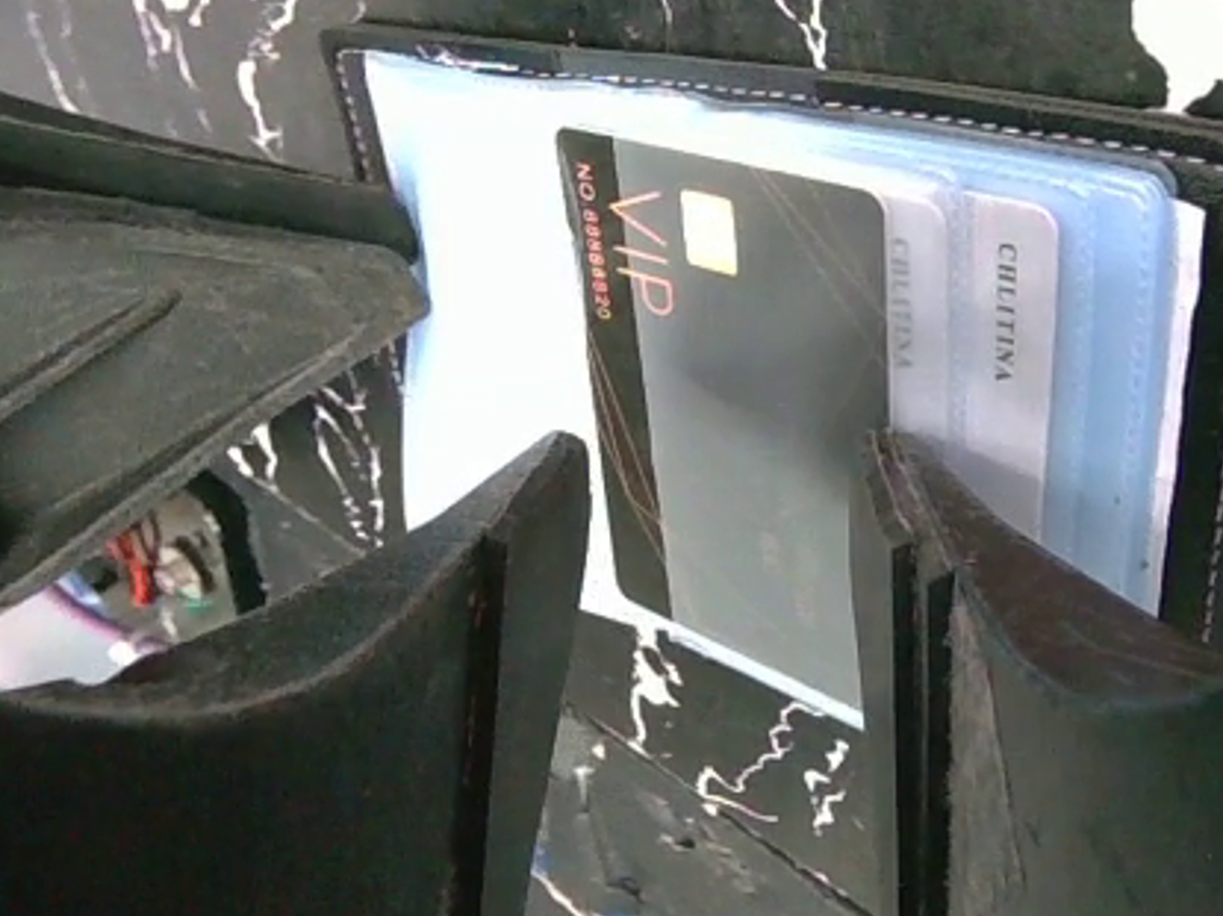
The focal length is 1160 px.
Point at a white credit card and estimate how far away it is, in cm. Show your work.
Pixel: (1009, 275)
Opposite edges: (959, 362), (1053, 368)
Span in the image = √((1053 - 959)² + (368 - 362)²) = 94 px
Real span ≈ 1.2 cm
Distance = focal length × real span / span in the image = 1160 × 1.2 / 94 = 14.8 cm
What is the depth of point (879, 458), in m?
0.14
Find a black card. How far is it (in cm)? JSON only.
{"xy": [729, 275], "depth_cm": 16.0}
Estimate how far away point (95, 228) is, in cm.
15.6
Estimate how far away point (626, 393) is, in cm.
18.3
